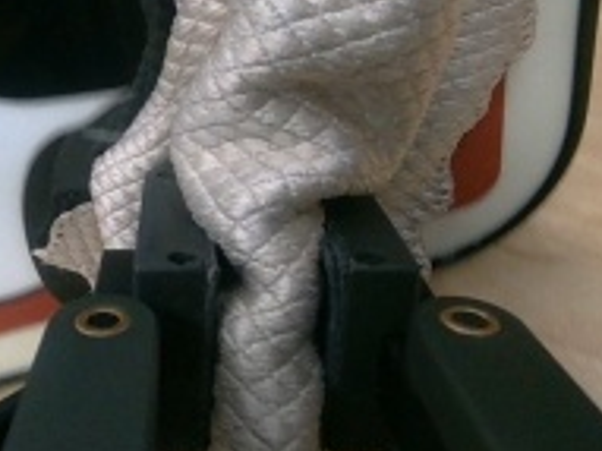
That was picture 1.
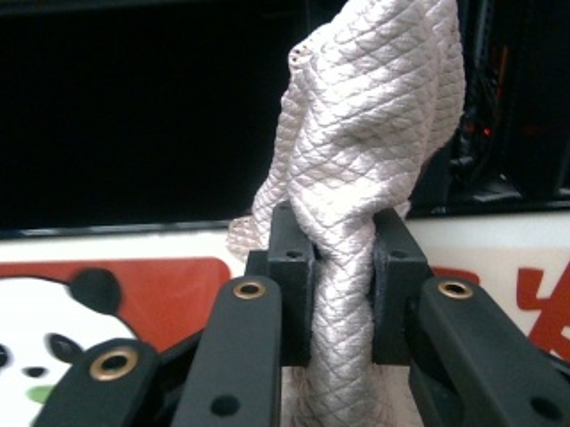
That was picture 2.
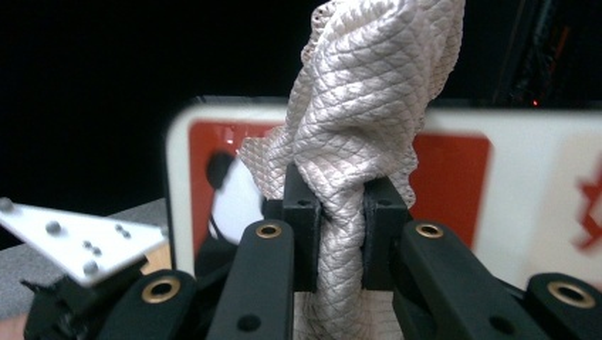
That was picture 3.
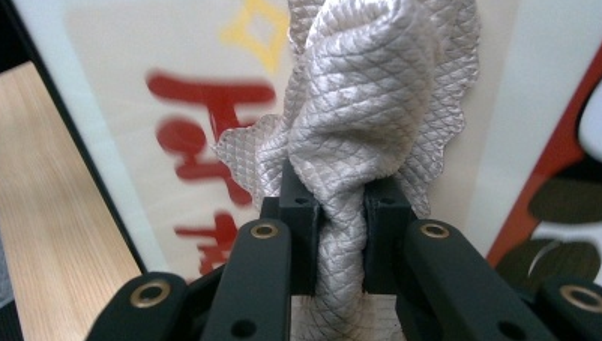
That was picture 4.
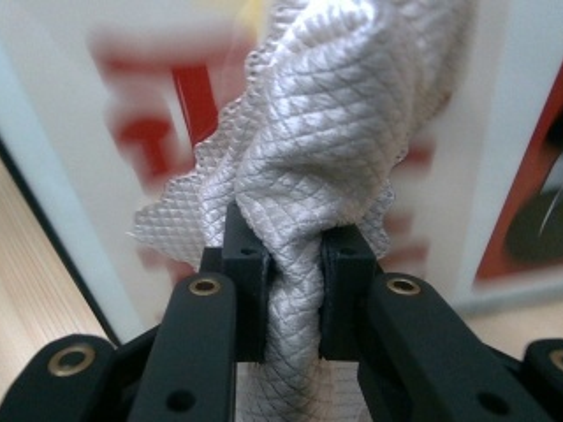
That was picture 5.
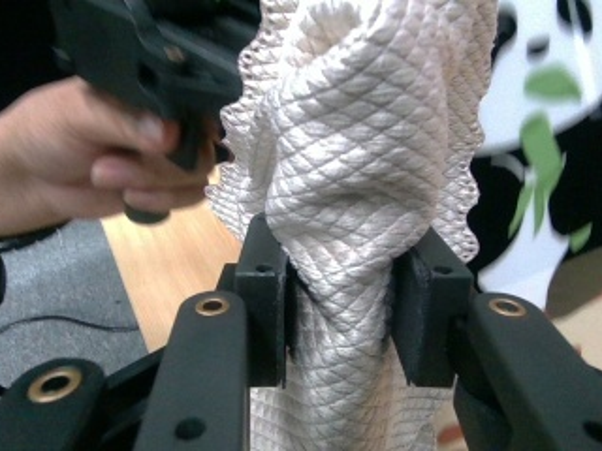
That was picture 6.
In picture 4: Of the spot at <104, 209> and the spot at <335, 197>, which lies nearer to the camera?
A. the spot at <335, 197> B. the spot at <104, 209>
A
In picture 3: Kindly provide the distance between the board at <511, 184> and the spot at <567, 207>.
2.3 cm
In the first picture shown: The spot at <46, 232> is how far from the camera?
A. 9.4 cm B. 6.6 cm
A
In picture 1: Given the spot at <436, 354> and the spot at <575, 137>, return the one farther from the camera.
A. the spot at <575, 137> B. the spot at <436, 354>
A
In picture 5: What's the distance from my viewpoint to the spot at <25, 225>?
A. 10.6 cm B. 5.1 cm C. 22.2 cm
C
